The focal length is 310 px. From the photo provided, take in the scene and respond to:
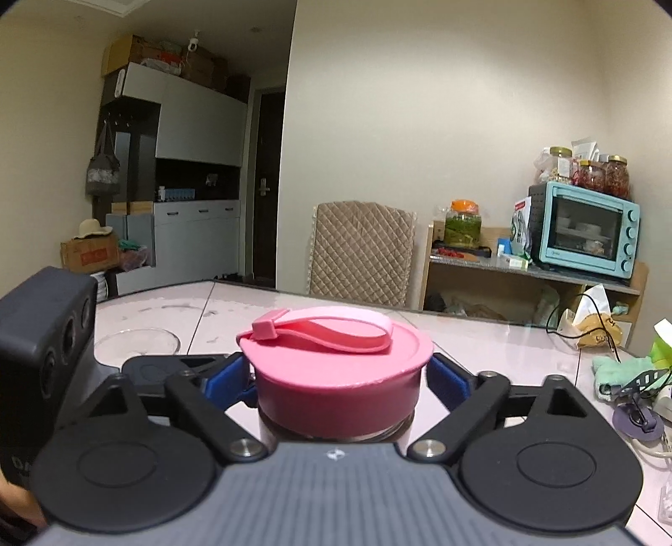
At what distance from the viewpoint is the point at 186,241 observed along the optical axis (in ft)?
7.93

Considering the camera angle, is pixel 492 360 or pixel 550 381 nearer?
pixel 550 381

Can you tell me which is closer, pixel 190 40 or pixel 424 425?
pixel 424 425

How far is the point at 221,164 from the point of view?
2718 millimetres

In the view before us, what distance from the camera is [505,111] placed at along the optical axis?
1042 millimetres

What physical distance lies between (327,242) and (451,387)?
116.9 cm

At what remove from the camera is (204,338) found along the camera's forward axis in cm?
43.4

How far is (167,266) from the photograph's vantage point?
2244 mm

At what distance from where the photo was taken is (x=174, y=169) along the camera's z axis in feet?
7.52

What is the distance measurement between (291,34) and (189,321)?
8.046 feet

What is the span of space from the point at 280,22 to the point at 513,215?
6.825ft

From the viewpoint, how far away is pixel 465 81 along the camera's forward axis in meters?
1.07

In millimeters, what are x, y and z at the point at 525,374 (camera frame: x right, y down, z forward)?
(265, 128, 370)

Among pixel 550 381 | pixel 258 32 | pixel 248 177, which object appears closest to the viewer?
pixel 550 381

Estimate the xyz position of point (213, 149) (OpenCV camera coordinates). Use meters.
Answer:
(-1.136, -1.226, 2.531)

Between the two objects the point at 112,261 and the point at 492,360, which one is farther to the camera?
the point at 112,261

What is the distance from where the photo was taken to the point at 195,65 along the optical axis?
1.91 metres

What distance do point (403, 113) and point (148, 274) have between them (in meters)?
2.03

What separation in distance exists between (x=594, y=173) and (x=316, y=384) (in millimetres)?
1229

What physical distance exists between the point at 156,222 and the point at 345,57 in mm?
1770

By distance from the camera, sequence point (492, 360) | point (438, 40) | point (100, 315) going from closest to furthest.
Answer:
point (492, 360) < point (100, 315) < point (438, 40)

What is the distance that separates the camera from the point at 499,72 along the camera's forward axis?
39.52 inches

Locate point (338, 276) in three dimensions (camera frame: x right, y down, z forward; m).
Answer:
(0.007, -0.028, 1.258)
